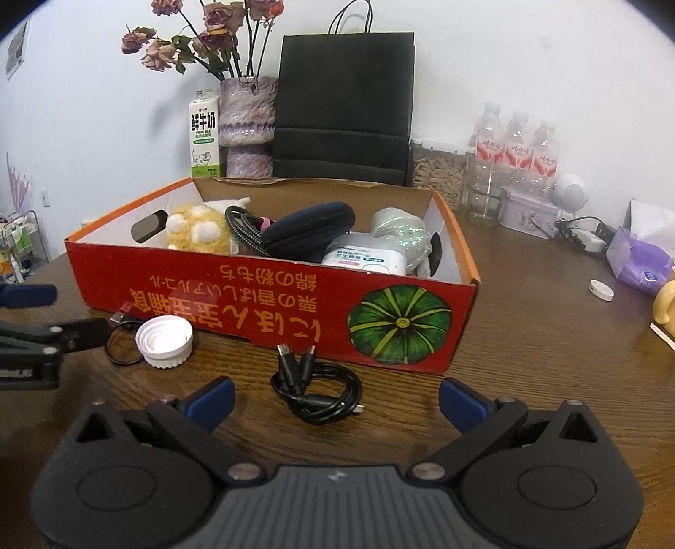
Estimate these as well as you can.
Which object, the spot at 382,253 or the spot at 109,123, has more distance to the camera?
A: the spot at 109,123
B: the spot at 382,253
A: the spot at 109,123
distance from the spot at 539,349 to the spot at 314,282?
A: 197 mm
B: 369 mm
A: 197 mm
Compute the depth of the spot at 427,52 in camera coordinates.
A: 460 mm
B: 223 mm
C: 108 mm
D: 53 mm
A: 460 mm
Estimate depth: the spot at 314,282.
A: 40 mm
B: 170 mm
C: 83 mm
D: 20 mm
B: 170 mm
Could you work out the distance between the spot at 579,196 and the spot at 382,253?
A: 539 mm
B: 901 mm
A: 539 mm
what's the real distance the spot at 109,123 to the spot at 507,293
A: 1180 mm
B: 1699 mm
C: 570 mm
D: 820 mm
A: 1180 mm
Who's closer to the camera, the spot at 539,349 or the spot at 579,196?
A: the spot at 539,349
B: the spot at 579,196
A: the spot at 539,349
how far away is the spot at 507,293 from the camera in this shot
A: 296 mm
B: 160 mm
A: 296 mm
